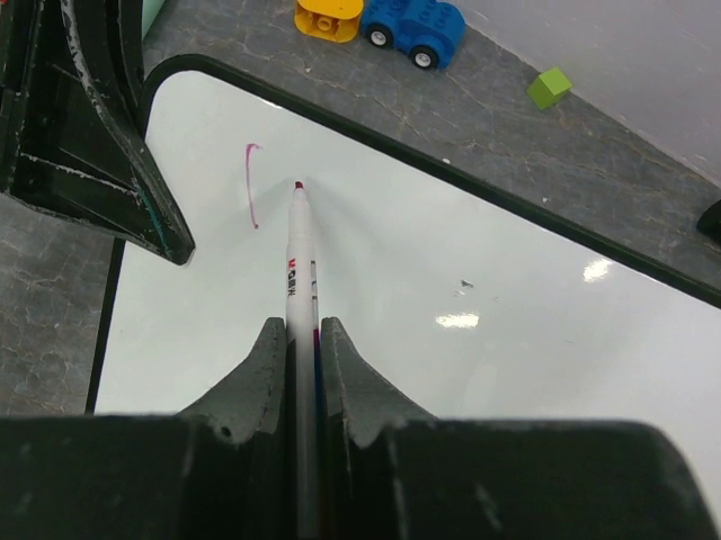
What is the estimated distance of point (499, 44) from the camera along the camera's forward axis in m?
0.511

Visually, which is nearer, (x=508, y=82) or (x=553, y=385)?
(x=553, y=385)

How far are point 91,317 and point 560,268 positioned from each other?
1.107ft

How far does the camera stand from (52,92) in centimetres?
18.4

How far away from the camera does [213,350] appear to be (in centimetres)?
24.5

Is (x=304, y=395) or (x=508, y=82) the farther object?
(x=508, y=82)

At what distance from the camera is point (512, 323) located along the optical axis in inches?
8.28

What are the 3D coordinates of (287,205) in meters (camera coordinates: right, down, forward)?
(-0.031, -0.027, 0.204)

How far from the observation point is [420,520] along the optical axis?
0.100 ft

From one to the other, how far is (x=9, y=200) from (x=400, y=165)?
14.21 inches

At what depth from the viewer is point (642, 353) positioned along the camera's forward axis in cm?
20.6

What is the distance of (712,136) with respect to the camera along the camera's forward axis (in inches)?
18.82

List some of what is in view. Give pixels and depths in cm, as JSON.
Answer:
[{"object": "marker", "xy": [296, 253], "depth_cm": 16.3}]

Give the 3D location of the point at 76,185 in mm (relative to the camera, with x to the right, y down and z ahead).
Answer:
(-127, -38, 206)

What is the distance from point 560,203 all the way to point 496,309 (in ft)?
0.996

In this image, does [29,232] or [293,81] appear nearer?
[29,232]

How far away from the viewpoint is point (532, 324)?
0.209 m
